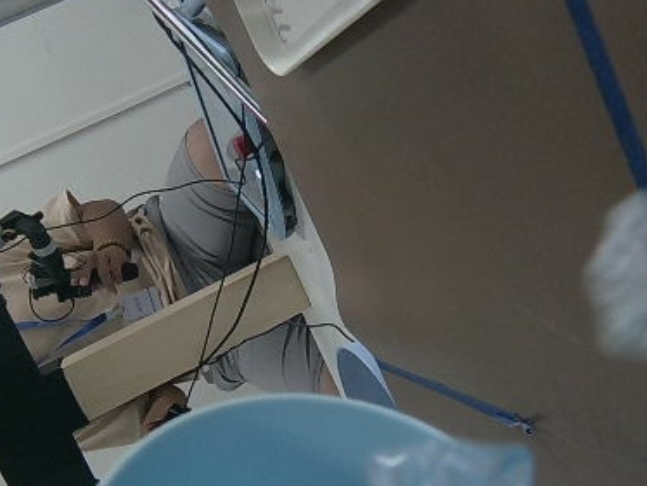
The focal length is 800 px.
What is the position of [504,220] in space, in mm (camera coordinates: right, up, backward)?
(81, 10, -379)

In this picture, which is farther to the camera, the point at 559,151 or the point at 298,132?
the point at 298,132

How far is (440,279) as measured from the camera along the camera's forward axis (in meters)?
0.476

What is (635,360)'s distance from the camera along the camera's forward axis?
33.3 cm

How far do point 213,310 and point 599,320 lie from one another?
3.062 feet

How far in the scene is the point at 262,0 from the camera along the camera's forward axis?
52.5 centimetres

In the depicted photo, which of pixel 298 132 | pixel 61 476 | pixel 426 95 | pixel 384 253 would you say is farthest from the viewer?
pixel 61 476

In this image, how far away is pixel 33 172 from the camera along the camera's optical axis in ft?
7.847

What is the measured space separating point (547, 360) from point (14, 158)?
2.251 m

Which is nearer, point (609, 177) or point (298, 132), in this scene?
point (609, 177)

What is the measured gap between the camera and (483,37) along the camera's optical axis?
1.075ft

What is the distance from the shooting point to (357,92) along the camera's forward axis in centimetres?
46.3

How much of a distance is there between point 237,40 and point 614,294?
0.382 metres

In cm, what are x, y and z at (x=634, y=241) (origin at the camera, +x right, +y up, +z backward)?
(11.0, 0.0, -30.1)

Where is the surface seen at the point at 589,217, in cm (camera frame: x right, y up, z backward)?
(10.0, 0.9, -31.9)

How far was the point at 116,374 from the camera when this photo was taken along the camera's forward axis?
1.197m

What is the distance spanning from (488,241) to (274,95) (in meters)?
0.256

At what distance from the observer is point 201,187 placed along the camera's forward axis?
55.38 inches

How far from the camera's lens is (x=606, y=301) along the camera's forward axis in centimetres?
33.4

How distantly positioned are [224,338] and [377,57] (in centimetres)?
86.5

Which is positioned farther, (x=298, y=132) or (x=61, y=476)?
(x=61, y=476)

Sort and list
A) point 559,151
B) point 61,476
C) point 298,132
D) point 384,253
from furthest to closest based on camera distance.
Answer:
point 61,476, point 298,132, point 384,253, point 559,151

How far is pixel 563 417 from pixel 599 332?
8.2 cm
